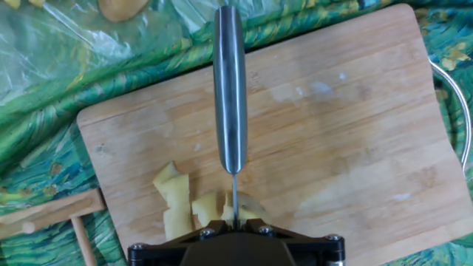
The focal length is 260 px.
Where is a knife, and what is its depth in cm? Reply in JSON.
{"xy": [230, 89], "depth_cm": 13.7}
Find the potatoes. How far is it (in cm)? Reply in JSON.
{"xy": [194, 209], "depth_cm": 25.1}
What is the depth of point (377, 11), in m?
0.290
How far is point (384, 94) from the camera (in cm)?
29.0
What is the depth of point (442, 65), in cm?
31.6
